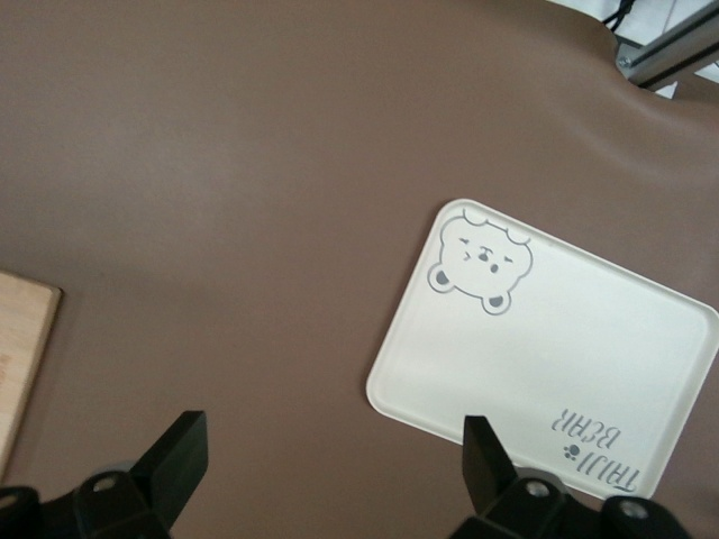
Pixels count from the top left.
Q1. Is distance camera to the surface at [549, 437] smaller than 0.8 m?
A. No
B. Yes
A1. B.

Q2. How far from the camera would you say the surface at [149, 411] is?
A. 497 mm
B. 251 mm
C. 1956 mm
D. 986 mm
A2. A.

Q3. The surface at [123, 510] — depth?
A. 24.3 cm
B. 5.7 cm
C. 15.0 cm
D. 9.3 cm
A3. D.

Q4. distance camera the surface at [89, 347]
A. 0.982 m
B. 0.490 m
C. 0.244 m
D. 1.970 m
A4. B.

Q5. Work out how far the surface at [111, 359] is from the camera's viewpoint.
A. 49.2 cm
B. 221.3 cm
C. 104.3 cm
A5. A.

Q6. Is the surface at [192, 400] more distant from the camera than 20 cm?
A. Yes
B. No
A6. A.

